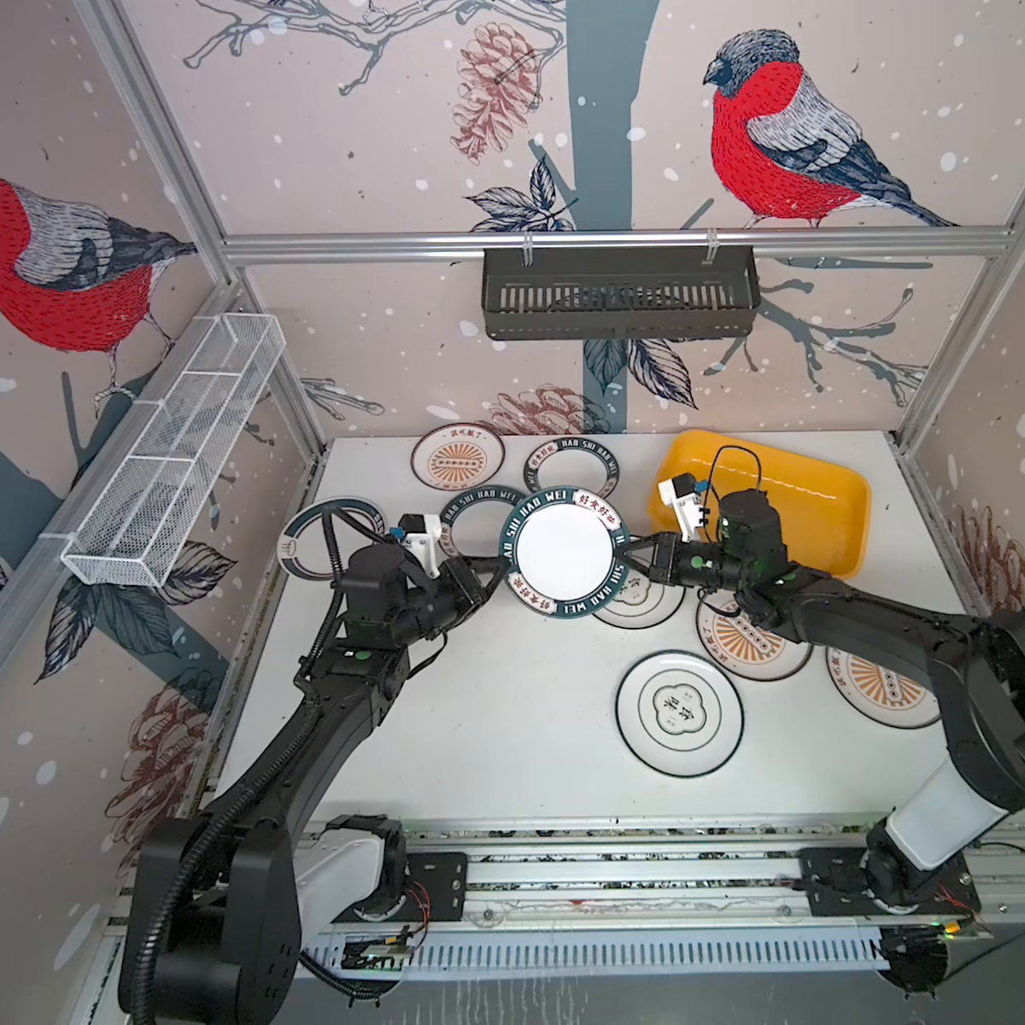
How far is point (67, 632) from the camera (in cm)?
68.6
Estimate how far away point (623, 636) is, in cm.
95.9
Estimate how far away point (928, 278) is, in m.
1.003
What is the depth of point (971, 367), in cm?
109.2
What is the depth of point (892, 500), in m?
1.150
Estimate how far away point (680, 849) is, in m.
0.782
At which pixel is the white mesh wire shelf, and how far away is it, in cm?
(135, 530), 70.6 cm
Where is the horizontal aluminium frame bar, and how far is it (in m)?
(231, 238), 0.935 m
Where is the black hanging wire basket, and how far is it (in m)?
(530, 297), 0.946 m
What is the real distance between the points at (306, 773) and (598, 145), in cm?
84.4
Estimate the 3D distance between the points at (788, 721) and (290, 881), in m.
0.664
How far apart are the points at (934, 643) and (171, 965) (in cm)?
58.8
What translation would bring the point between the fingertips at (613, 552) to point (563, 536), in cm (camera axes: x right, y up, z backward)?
-6.9, 2.1, 0.1
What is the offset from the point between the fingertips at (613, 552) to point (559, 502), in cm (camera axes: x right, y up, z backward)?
-7.4, 6.8, -0.7
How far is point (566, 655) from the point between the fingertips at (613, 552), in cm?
19.4
